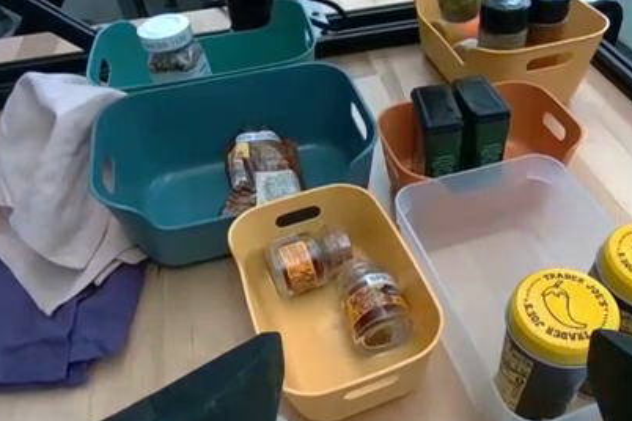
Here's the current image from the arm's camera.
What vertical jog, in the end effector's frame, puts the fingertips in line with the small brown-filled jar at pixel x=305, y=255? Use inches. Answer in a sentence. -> The up/down move of the end effector in its own frame that lines it up with the small brown-filled jar at pixel x=305, y=255 is 2.4 in down.
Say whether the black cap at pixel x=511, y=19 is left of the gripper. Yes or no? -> No.
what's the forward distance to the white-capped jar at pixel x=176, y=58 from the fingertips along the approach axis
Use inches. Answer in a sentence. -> Moving straight along its axis, the tool tip reaches the level of the white-capped jar at pixel x=176, y=58 after 15.2 in.
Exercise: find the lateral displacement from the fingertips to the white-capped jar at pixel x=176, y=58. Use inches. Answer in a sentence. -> The lateral move that lines the hand up with the white-capped jar at pixel x=176, y=58 is 7.7 in left.
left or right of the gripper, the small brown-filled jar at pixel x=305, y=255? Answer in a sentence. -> In the photo, the small brown-filled jar at pixel x=305, y=255 is found to the left of the gripper.
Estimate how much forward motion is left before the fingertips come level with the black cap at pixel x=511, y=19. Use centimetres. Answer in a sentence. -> The axial distance from the jaws to the black cap at pixel x=511, y=19 is 40.4 cm.
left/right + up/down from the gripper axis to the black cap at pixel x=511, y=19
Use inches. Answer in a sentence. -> The sideways and vertical offset from the gripper's axis to the black cap at pixel x=511, y=19 is 3.9 in right and 4.1 in up.
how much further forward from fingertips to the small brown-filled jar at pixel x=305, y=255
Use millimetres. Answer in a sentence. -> The approach-axis offset between the TCP and the small brown-filled jar at pixel x=305, y=255 is 244 mm.
